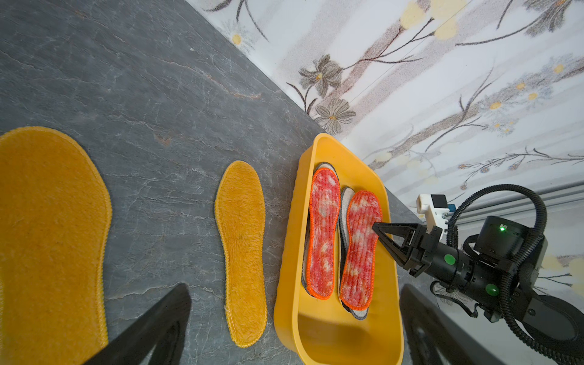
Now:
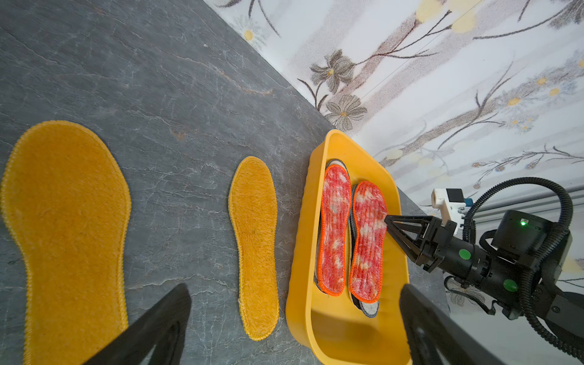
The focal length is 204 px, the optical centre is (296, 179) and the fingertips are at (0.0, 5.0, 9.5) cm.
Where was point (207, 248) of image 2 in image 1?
[193, 255]
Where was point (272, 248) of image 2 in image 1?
[260, 253]
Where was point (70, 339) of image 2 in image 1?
[44, 353]
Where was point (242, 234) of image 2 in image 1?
[229, 240]
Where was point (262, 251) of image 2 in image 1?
[250, 256]
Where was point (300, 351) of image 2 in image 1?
[289, 356]
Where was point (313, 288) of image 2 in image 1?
[300, 291]
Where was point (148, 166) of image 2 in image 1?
[131, 172]
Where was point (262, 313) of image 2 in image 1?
[250, 319]
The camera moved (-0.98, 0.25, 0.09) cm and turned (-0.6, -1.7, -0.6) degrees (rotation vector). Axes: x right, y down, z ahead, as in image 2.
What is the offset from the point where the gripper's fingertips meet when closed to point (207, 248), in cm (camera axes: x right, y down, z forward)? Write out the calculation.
Same point in image 1: (193, 255)
Lens distortion: small
Corrected for the turn = (193, 255) rotated by (0.6, 1.7, 0.6) degrees = (200, 250)
Shift in x = 200 - 207 = -7 px, too small to triangulate
Depth: about 24.9 cm
Right of the camera: about -10.9 cm
Down from the camera: about 7.9 cm
From the fingertips = (right, down, depth) - fingertips = (-10.9, 7.9, 24.9) - (0.0, 5.0, 9.5) = (-10.9, 2.9, 15.4) cm
Between the fingers? no
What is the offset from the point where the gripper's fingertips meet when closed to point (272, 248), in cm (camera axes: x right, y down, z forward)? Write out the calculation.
Same point in image 1: (260, 253)
Lens distortion: small
Corrected for the turn = (260, 253) rotated by (0.6, 1.7, 0.6) degrees = (266, 250)
Shift in x = 266 - 272 = -6 px, too small to triangulate
Depth: about 29.9 cm
Right of the camera: about -3.6 cm
Down from the camera: about 9.5 cm
From the fingertips = (right, down, depth) - fingertips = (-3.6, 9.5, 29.9) - (0.0, 5.0, 9.5) = (-3.6, 4.5, 20.4) cm
Between the fingers? no
